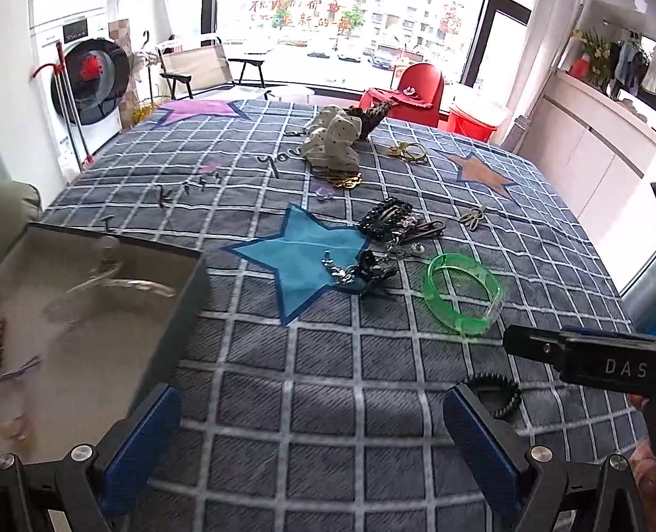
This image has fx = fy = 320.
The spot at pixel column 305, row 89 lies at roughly 1.8 meters from the camera.
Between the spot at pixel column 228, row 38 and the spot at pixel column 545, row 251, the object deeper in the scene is the spot at pixel column 228, row 38.
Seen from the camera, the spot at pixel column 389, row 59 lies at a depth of 1.8 meters.
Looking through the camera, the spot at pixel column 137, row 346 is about 0.2 meters away.
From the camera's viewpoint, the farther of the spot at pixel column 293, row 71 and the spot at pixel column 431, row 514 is the spot at pixel column 293, row 71.
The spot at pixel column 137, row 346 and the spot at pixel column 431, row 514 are 0.2 meters apart.
